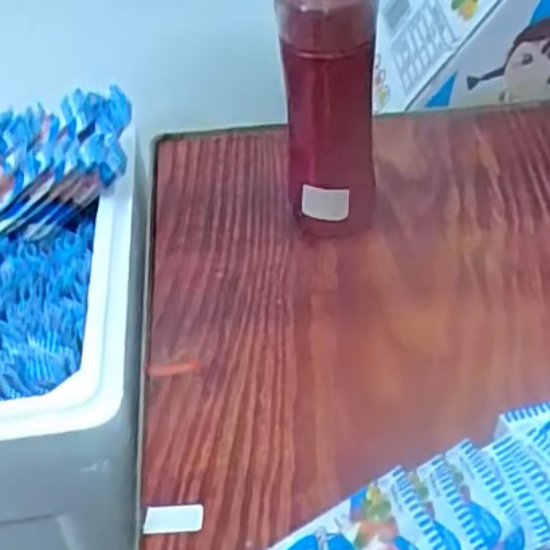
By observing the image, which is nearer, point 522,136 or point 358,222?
point 358,222

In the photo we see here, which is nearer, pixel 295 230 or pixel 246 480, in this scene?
pixel 246 480

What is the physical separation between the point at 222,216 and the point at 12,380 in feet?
0.76

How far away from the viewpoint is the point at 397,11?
2.873 ft

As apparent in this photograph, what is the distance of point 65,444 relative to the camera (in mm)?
466

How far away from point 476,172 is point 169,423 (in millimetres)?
354

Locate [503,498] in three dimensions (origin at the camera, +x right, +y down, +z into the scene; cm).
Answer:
(11.4, 11.1, 36.9)

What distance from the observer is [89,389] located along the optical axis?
1.598ft

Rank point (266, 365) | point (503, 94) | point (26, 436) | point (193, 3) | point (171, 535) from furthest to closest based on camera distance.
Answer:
point (503, 94) → point (193, 3) → point (266, 365) → point (26, 436) → point (171, 535)

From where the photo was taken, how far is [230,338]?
1.708 ft

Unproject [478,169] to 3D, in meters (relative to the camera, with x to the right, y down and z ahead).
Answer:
(0.176, -0.090, 0.671)

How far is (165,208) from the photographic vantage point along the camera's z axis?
26.64 inches

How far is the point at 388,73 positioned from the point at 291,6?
1.237 feet

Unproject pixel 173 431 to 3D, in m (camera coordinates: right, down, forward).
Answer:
(-0.063, 0.098, 0.475)

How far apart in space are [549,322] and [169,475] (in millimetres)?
283

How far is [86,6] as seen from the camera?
88.8cm

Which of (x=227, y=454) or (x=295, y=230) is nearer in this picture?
(x=227, y=454)

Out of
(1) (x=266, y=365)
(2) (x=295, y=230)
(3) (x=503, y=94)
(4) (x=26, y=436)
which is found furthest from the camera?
(3) (x=503, y=94)

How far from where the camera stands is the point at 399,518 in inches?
14.13

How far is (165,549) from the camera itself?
16.10 inches

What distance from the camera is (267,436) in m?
0.47

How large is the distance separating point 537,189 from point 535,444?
0.31 m

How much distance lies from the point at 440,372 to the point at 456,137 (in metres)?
0.30
